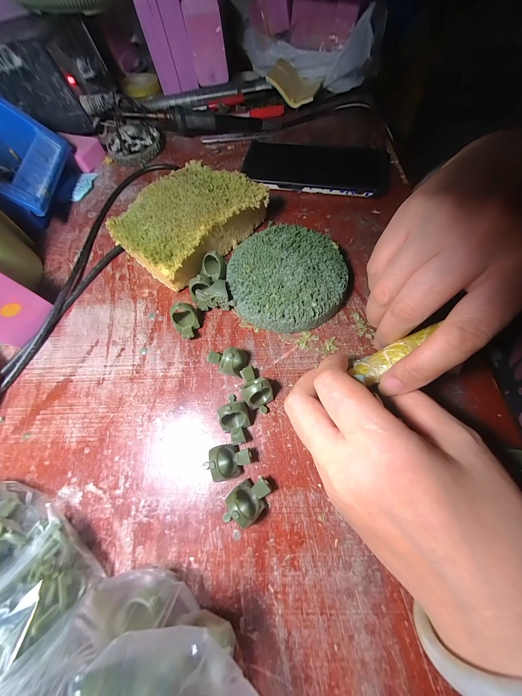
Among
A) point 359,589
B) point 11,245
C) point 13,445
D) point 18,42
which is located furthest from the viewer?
point 18,42

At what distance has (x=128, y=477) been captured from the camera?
0.158m

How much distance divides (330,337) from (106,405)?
7.43 inches

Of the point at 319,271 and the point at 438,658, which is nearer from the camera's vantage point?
the point at 438,658

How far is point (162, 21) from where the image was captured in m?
0.287

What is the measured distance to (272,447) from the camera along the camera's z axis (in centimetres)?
16.0

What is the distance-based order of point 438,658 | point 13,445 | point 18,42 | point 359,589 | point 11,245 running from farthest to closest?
point 18,42, point 11,245, point 13,445, point 359,589, point 438,658

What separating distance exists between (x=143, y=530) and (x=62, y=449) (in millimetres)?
86

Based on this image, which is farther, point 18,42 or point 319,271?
point 18,42

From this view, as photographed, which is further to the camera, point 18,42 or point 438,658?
point 18,42

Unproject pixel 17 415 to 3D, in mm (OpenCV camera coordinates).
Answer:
(-192, 53, 179)

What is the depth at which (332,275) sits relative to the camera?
0.189 m

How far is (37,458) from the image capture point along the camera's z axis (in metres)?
0.166

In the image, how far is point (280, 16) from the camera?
0.357 m

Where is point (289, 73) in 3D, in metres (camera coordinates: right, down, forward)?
(0.042, -0.411, 0.339)

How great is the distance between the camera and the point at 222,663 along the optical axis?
95 mm

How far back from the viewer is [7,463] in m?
0.166

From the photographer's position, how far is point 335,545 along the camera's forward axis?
137 millimetres

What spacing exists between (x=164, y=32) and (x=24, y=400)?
47.2cm

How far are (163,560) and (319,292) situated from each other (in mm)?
210

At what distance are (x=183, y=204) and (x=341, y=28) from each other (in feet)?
1.208

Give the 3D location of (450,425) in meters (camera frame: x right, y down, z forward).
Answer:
(0.094, 0.038, 0.113)
